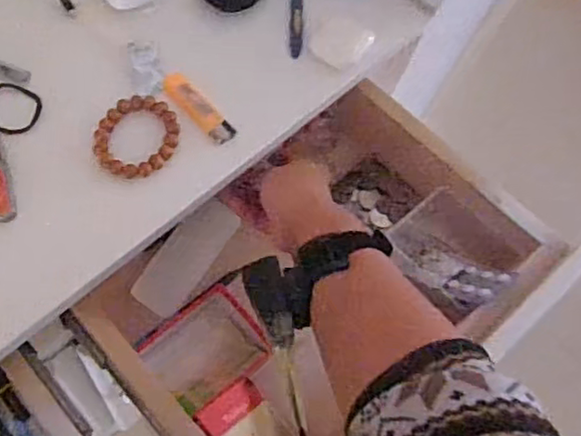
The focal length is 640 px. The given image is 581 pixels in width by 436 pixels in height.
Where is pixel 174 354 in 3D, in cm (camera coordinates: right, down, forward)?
(-11.3, 13.1, 60.9)

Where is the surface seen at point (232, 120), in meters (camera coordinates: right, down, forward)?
(-0.054, -0.087, 0.571)

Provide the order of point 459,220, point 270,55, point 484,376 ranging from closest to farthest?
point 484,376
point 270,55
point 459,220

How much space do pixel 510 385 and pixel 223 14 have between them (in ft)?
1.393

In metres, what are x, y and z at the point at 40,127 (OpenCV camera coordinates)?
(-0.220, -0.080, 0.536)

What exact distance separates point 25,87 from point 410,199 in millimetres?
408

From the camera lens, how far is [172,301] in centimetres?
66.1

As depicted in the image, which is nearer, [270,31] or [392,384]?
[392,384]

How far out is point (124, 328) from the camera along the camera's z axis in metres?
0.631

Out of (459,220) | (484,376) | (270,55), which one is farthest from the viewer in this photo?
(459,220)

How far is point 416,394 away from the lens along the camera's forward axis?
360 millimetres

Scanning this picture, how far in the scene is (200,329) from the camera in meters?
0.618

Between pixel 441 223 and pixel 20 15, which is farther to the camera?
pixel 441 223

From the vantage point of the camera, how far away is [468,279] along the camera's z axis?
65.0cm

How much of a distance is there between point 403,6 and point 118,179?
328 mm

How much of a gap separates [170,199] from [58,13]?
0.225 m

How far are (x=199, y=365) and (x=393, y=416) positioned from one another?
28.6 centimetres

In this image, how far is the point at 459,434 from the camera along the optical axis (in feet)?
1.139

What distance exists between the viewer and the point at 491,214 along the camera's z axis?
2.183 feet

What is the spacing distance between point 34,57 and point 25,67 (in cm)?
1.4

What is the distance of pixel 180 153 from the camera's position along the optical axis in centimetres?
55.0

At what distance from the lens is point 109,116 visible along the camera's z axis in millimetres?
553

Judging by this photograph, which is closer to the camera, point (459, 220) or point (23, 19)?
point (23, 19)
